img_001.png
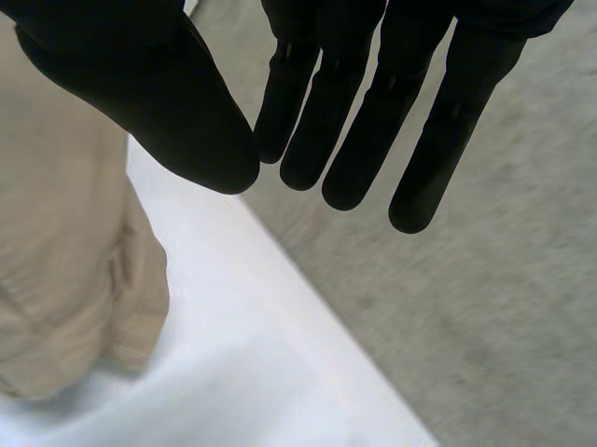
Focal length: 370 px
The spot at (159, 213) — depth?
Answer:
59.1 centimetres.
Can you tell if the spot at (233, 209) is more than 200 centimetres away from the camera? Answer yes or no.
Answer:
No.
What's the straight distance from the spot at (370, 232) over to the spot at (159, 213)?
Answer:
38.0 centimetres.
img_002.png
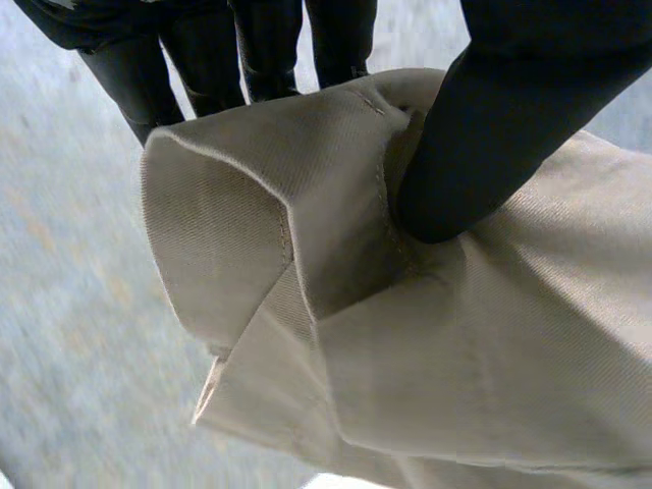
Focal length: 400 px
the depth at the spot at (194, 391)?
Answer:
81.1 centimetres.
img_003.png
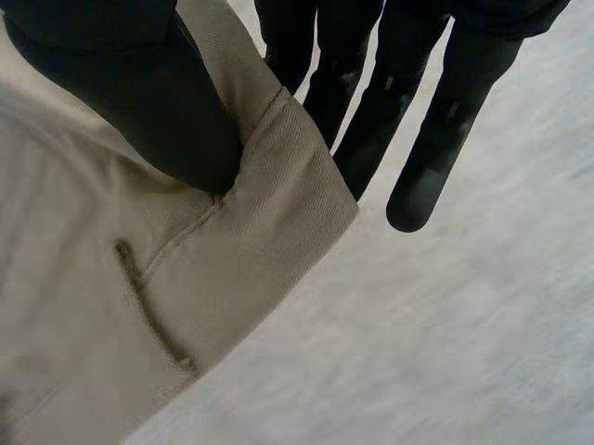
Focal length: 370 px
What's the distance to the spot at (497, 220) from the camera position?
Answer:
57.8 centimetres.
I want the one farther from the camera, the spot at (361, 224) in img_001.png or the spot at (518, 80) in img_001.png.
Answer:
The spot at (361, 224) in img_001.png.
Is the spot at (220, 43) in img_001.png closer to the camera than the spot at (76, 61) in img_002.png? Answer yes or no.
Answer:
No.
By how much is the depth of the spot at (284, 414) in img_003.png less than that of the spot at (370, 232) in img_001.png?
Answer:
15.0 centimetres.
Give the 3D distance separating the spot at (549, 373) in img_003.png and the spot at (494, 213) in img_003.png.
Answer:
25.3 centimetres.
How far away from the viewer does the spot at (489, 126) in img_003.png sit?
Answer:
59.1 centimetres.
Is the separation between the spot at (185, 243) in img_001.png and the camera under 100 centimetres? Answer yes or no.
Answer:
Yes.
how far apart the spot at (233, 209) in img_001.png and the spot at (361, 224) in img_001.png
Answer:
27.0 centimetres.
